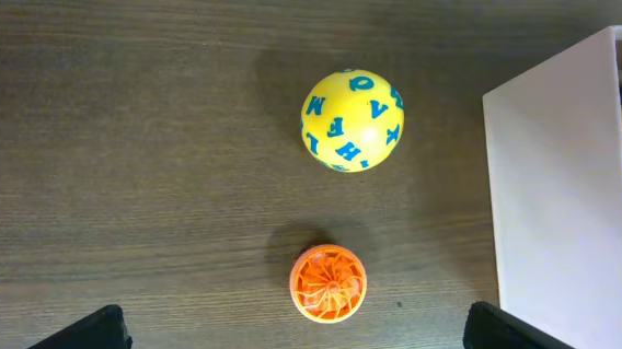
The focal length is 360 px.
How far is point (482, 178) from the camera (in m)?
0.280
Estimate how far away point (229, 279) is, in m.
0.252
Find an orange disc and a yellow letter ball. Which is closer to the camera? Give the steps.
Orange disc: at (329, 277), depth ~ 23.3 cm
Yellow letter ball: at (354, 104), depth ~ 20.5 cm
Compare the depths: 20.5 < 23.3
Closer to the camera: yellow letter ball
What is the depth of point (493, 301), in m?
0.274
